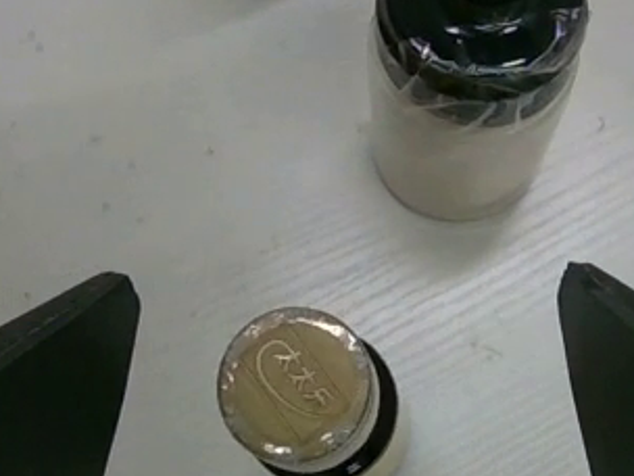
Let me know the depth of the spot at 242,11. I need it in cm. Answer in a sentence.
The spot at 242,11 is at a depth of 34.5 centimetres.
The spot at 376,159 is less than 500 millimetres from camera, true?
yes
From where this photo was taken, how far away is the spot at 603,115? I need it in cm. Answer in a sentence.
The camera is separated from the spot at 603,115 by 31.8 centimetres.
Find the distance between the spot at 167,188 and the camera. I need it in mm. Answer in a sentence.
The spot at 167,188 lies at roughly 325 millimetres from the camera.
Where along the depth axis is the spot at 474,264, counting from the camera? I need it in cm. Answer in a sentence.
The spot at 474,264 has a depth from the camera of 30.6 centimetres.
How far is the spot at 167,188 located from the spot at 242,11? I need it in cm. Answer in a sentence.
In the real scene, the spot at 167,188 and the spot at 242,11 are separated by 8.3 centimetres, point to point.
